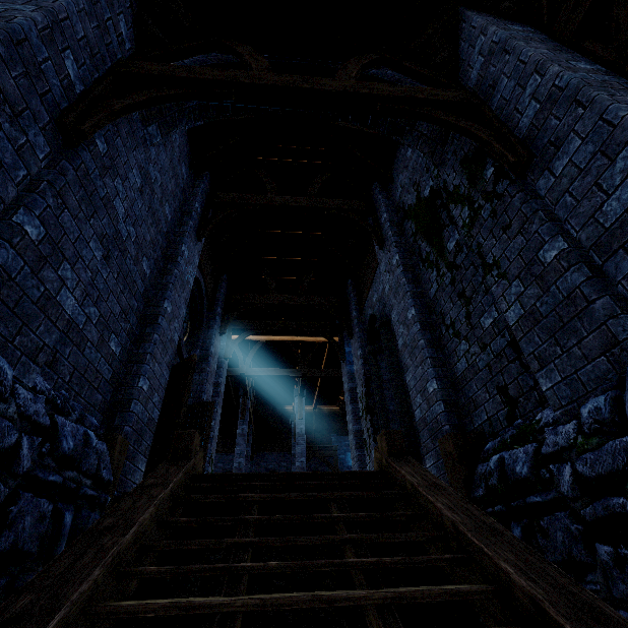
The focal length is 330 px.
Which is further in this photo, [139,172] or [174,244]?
[174,244]

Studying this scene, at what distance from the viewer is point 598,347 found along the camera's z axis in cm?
253

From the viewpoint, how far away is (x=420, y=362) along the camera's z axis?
18.7 ft

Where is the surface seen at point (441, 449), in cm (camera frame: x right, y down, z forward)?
(175, 186, 449)

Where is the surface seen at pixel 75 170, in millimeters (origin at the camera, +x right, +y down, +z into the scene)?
(-2275, -1373, 3061)

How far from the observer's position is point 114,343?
445 centimetres

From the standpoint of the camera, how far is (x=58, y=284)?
2.87 m

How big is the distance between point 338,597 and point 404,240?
655 cm

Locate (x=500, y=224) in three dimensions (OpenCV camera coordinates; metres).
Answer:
(2.10, -1.02, 3.69)

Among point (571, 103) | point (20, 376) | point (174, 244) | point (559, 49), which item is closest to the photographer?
point (20, 376)

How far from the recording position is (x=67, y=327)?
3.46 m

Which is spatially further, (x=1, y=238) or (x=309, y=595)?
(x=1, y=238)

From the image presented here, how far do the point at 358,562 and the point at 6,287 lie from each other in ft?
10.8

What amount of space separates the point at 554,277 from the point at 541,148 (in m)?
1.27

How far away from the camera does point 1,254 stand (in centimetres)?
228

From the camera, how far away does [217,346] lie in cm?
1041

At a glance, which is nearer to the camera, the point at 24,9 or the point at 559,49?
the point at 24,9

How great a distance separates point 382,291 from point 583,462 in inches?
264

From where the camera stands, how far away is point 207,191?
8.40 m

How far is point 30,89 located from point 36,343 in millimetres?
1998

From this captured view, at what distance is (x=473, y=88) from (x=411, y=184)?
9.09 ft

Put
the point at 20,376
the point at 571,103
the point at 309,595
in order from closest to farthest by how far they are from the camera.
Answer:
the point at 309,595 → the point at 20,376 → the point at 571,103

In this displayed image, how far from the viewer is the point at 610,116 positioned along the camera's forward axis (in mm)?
2473
